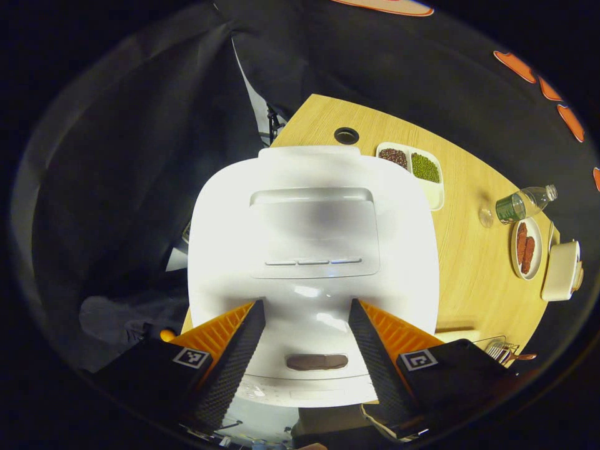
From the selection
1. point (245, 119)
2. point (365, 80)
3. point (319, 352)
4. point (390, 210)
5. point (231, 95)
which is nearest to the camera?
point (319, 352)

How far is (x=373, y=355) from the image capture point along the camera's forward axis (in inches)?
3.35

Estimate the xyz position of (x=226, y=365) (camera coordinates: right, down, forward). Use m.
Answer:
(-0.037, 0.077, 0.069)

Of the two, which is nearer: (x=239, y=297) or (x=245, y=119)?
(x=239, y=297)

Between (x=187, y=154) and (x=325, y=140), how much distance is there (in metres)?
0.552

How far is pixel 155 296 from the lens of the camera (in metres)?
0.407

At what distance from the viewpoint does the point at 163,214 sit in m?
0.691

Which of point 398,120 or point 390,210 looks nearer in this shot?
point 390,210

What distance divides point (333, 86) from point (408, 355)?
72.7 centimetres

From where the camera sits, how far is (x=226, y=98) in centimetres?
63.3

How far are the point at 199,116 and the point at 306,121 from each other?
17.22 inches

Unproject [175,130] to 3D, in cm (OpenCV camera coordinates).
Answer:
(-41.2, -35.1, 49.7)

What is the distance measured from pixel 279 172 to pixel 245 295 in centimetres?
12.8

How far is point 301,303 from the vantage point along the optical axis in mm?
149

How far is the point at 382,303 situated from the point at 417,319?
41 mm

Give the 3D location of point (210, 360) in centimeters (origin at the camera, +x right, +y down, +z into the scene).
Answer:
(-4.4, 7.3, 6.8)

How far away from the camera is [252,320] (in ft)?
0.402

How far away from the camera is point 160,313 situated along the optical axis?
1.320ft

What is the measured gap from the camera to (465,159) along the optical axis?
37.4cm

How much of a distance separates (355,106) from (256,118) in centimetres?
81.0

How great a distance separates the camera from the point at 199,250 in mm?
165

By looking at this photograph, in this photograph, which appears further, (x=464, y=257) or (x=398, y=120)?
(x=398, y=120)

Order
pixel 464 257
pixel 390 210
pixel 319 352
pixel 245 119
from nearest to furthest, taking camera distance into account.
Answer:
1. pixel 319 352
2. pixel 390 210
3. pixel 464 257
4. pixel 245 119
